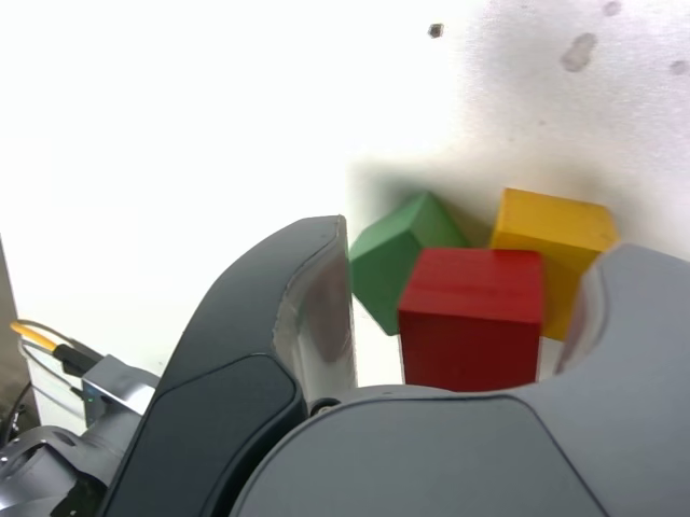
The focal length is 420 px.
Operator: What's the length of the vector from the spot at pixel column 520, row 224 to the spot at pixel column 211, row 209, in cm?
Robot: 16.6 cm
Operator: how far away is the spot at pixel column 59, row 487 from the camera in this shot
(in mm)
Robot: 293 mm
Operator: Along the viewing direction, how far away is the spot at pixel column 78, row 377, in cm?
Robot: 35.9 cm
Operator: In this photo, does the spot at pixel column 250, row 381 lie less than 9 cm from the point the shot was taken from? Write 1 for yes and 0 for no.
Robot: 1
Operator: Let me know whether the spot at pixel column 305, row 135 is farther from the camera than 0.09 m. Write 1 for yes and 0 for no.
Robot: 1
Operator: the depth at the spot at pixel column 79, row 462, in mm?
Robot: 298 mm
